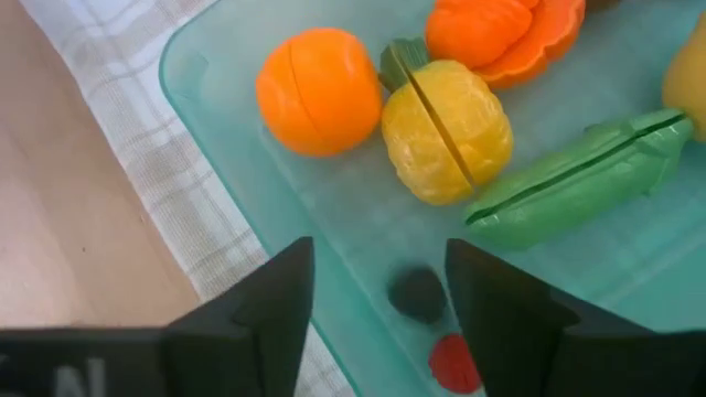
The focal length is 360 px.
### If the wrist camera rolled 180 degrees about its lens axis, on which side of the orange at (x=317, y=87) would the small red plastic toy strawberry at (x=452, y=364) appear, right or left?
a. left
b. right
a

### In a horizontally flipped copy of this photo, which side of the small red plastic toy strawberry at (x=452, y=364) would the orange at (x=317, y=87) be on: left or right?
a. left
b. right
b

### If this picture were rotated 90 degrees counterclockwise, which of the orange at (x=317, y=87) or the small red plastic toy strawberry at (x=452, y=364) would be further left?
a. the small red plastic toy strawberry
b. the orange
b

